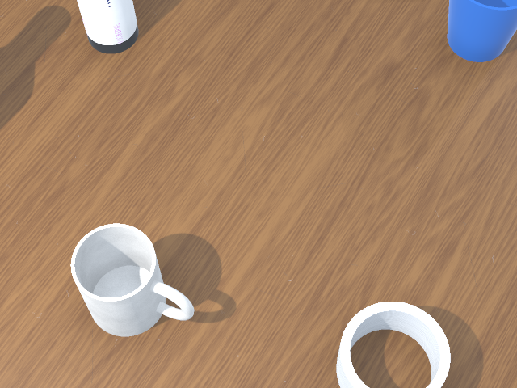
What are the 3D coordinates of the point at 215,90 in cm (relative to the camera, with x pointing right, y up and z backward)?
(-4.5, 10.8, -94.7)

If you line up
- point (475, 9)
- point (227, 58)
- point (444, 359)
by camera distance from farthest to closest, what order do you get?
point (227, 58)
point (475, 9)
point (444, 359)

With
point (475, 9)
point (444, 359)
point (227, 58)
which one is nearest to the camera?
point (444, 359)

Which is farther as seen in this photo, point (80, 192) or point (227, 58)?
point (227, 58)

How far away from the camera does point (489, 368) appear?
803 millimetres

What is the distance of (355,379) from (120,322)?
0.687 ft

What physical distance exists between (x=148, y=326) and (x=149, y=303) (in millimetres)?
44

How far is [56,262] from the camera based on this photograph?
0.857m

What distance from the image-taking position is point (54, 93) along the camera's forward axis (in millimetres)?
949

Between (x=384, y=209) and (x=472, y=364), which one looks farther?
(x=384, y=209)

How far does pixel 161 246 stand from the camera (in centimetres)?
86.3

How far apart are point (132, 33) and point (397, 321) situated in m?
0.417

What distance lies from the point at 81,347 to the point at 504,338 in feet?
1.256

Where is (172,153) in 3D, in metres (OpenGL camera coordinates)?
(-0.087, 0.041, -0.912)

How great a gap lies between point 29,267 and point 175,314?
158 millimetres

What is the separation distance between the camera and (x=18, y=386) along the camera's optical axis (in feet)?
2.626

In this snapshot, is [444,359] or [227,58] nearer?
[444,359]

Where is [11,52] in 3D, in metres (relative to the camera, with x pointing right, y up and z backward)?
(-0.266, 0.153, -0.975)

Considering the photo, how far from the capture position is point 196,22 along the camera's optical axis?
0.991 meters

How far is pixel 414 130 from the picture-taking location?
36.27 inches

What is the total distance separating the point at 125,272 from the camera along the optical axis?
84.7 centimetres

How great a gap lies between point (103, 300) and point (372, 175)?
0.304 metres

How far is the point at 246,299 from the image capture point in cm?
83.7
